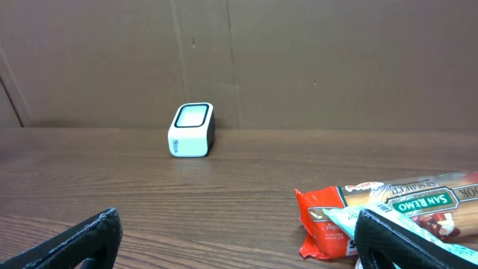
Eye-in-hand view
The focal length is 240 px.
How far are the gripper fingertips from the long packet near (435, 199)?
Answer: Approximately 31.1 centimeters.
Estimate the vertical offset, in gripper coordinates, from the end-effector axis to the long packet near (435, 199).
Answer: 12.1 centimeters down.
